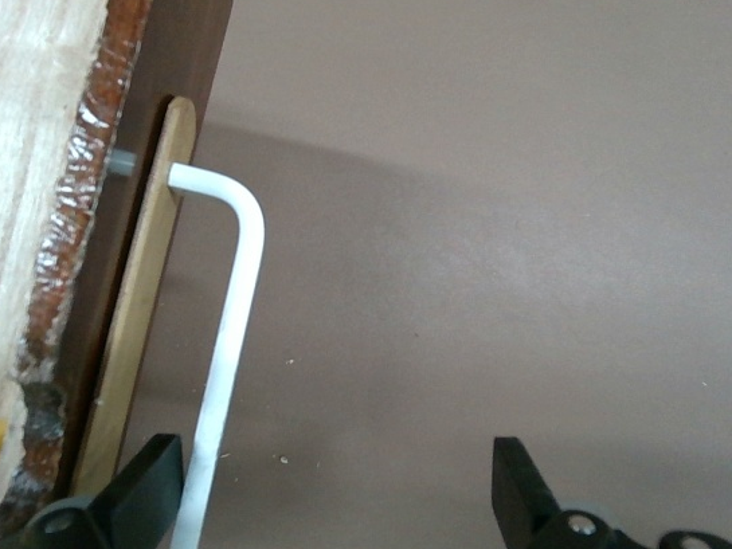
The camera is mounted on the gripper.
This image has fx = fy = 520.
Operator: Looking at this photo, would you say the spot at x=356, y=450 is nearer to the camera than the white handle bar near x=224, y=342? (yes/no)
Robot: no
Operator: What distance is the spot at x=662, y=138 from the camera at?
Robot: Approximately 34.4 centimeters.
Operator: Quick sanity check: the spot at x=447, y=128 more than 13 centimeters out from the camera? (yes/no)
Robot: yes
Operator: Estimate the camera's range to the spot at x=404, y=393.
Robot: Maybe 30.8 centimeters.
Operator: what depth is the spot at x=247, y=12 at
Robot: Depth: 32.0 centimeters.
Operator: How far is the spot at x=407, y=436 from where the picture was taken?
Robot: Its depth is about 30.5 centimeters.
